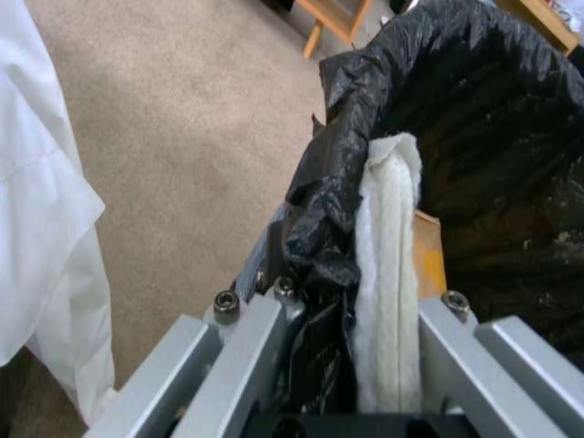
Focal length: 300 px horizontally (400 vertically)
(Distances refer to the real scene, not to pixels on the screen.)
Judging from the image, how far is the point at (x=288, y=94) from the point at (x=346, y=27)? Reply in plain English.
The distance is about 43 centimetres.
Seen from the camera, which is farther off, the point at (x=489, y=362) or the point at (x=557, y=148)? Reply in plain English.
The point at (x=557, y=148), it's more distant.
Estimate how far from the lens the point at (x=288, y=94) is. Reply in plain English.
Maybe 109 centimetres.
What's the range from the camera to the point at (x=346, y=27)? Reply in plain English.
It's 129 centimetres away.
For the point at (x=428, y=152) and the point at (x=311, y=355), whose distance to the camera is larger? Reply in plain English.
The farther one is the point at (x=428, y=152).
